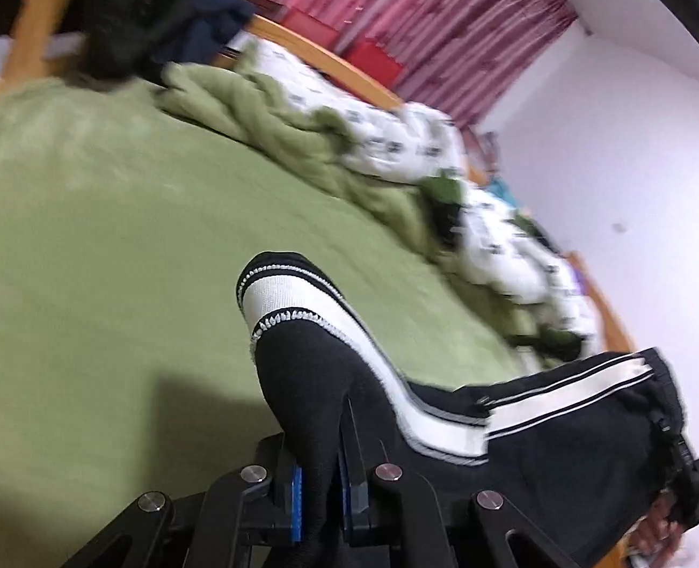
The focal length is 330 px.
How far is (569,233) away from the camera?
5.240 ft

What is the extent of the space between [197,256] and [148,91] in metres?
0.540

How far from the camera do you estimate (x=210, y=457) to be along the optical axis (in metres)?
0.208

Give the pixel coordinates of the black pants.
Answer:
(564, 444)

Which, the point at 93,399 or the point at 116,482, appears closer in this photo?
the point at 116,482

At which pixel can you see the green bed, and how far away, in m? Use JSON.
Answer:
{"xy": [70, 284], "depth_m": 0.215}

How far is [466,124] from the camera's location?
90.08 inches

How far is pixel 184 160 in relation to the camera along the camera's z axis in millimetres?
457

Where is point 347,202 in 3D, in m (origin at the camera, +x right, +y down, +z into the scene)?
(-0.002, -0.183, 0.729)

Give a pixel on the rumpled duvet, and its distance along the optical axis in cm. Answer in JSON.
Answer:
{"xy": [430, 145], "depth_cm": 74.6}

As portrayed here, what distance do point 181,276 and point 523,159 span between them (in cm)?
242.6

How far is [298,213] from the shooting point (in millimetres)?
558

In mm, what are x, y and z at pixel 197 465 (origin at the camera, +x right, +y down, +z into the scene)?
(-110, 131, 197)

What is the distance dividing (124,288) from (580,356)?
1.105m

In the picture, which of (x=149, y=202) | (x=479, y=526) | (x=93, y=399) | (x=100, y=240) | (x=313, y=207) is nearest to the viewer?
(x=479, y=526)

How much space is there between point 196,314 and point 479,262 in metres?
0.665

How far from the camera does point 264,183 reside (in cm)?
55.8

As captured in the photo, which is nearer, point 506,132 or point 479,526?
point 479,526

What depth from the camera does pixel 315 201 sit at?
0.641 m

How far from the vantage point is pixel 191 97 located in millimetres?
530
